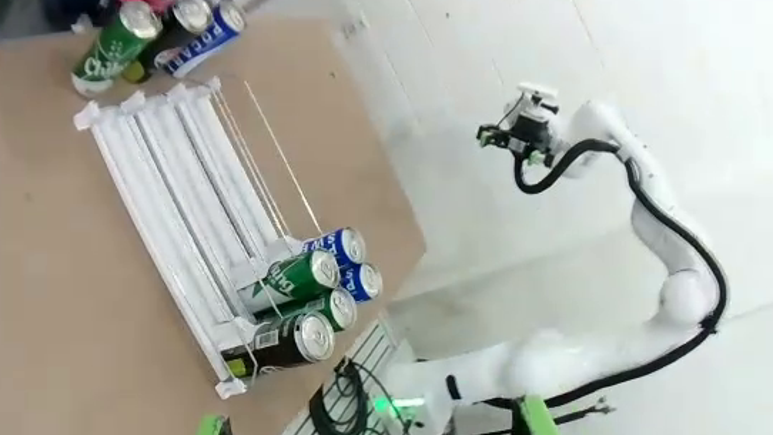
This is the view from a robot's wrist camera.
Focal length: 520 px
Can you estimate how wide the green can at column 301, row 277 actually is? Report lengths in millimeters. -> 48 millimeters
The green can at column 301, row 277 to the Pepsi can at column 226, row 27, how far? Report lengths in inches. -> 13.1 inches
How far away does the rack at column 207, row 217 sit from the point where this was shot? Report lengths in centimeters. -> 64.5 centimeters
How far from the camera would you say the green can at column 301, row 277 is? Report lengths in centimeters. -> 59.2 centimeters
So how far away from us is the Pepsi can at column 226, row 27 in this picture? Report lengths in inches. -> 23.4 inches
